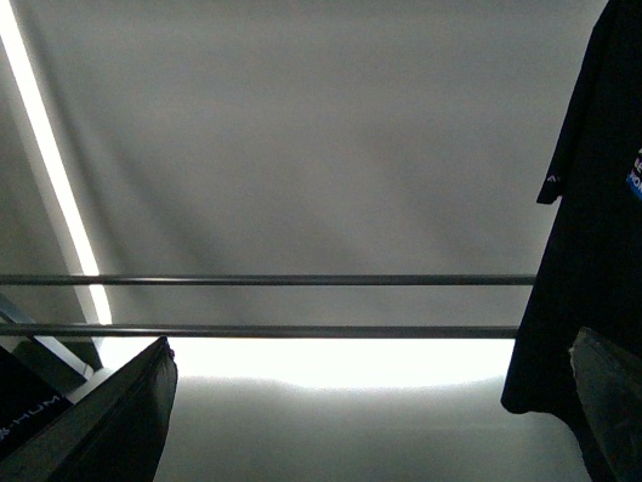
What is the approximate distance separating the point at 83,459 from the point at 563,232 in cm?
75.4

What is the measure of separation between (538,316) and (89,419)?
2.688 feet

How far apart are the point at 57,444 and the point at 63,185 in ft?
4.942

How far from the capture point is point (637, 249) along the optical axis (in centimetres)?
63.9

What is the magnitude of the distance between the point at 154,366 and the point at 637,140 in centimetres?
69.9

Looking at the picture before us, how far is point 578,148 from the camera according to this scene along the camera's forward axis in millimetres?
653

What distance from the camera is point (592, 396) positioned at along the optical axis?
0.092 metres

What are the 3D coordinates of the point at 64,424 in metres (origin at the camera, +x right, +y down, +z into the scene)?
(-0.037, 0.027, 0.070)

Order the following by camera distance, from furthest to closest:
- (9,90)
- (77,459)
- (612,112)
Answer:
(9,90) → (612,112) → (77,459)

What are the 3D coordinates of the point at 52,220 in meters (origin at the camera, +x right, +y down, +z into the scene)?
(-0.780, -0.060, 1.401)

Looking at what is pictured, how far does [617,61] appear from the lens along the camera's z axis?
58.5 centimetres

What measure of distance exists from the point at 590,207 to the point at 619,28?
0.232 meters

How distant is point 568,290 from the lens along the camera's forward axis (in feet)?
2.439

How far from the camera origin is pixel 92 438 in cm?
7.2

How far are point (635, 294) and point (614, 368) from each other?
0.682 metres

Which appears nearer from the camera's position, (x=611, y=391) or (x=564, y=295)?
(x=611, y=391)

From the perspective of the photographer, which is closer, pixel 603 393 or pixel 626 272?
pixel 603 393

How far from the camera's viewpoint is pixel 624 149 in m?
0.623

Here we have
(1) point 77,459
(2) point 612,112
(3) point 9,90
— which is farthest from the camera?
(3) point 9,90

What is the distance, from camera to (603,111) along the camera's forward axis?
2.014 feet

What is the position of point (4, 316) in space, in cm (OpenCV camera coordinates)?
(-78.8, 18.7, 119.8)

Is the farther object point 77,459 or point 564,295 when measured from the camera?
point 564,295

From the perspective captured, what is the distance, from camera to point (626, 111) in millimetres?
603
